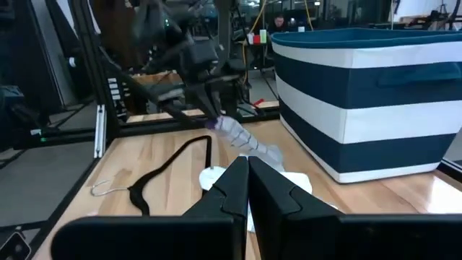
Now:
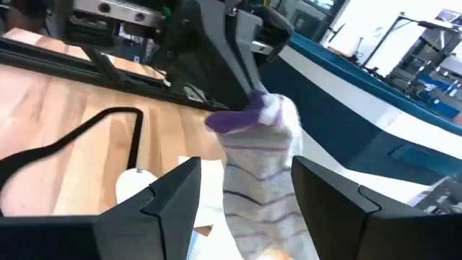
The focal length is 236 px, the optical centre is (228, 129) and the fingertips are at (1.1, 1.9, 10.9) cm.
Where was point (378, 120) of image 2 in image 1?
[344, 63]
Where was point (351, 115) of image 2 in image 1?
[325, 68]
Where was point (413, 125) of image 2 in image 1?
[376, 53]
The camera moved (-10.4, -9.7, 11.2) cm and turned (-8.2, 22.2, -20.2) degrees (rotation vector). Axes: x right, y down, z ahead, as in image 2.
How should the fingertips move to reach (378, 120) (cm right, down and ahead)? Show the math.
Match in image 1: (344, 63)
Lens distortion: small
Without the rotation = (344, 63) rotated by (8.2, -22.2, 20.2) degrees = (268, 62)
Shift in x = 268 - 378 = -110 px
Pixels from centre = 268 - 228 = 40 px
Depth = (focal length * move right - pixels from centre * move ahead) / shift = (236 * (-10.4) - 40 * 11.2) / (-110) = (-2454.4 - 448) / (-110) = -2902.4 / (-110) = 26.4 cm
Right of the camera: about 17.0 cm
Down from the camera: about -1.0 cm
Offset = (right, down, depth) - fingertips = (17.0, -1.0, 26.4) - (1.1, 1.9, 10.9) = (15.9, -2.9, 15.5) cm
Between the fingers? no
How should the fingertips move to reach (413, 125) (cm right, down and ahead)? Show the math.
Match in image 1: (376, 53)
Lens distortion: small
Without the rotation = (376, 53) rotated by (8.2, -22.2, 20.2) degrees = (293, 65)
Shift in x = 293 - 413 = -120 px
Pixels from centre = 293 - 228 = 65 px
Depth = (focal length * move right - pixels from centre * move ahead) / shift = (236 * (-10.4) - 65 * 11.2) / (-120) = (-2454.4 - 728) / (-120) = -3182.4 / (-120) = 26.5 cm
Right of the camera: about 21.1 cm
Down from the camera: about -0.5 cm
Offset = (right, down, depth) - fingertips = (21.1, -0.5, 26.5) - (1.1, 1.9, 10.9) = (20.0, -2.4, 15.6) cm
Between the fingers? no
